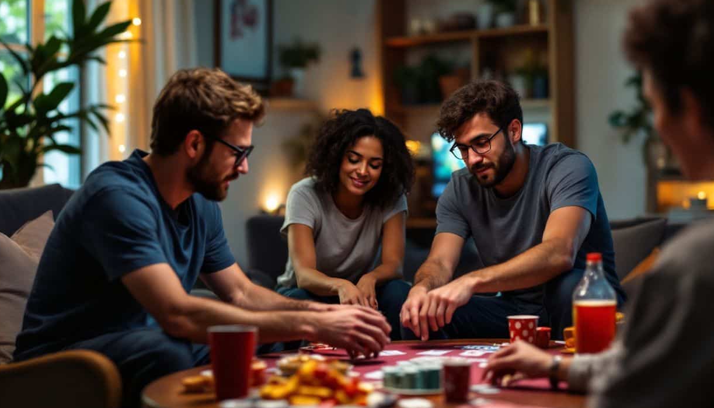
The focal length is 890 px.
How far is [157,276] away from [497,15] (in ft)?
18.7

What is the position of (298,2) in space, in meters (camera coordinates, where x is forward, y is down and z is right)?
(7.70, -1.74, -0.50)

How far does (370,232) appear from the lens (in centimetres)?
335

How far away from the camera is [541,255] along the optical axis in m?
2.59

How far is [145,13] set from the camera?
5.61 meters

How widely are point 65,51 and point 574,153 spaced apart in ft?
12.4

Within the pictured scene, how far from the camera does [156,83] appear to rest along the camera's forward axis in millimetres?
5607

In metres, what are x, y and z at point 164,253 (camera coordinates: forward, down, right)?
(2.08, 0.11, -0.45)

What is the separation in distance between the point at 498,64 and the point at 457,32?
16.5 inches

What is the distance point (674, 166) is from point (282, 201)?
121 inches

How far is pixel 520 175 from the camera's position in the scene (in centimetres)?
297

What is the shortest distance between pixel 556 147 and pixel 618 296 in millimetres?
551

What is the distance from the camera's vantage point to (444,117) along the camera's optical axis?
9.65 feet

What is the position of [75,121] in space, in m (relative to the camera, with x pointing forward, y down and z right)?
(5.62, -0.52, -1.78)

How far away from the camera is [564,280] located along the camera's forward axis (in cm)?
270

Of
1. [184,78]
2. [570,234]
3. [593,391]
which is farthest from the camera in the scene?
[570,234]

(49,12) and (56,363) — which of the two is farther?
(49,12)

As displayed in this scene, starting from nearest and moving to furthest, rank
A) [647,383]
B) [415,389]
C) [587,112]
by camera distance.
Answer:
[647,383] < [415,389] < [587,112]

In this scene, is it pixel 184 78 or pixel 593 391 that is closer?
pixel 593 391

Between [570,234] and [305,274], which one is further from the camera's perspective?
[305,274]

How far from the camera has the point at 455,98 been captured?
296 cm

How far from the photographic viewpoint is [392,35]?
767 centimetres

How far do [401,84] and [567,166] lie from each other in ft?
15.7
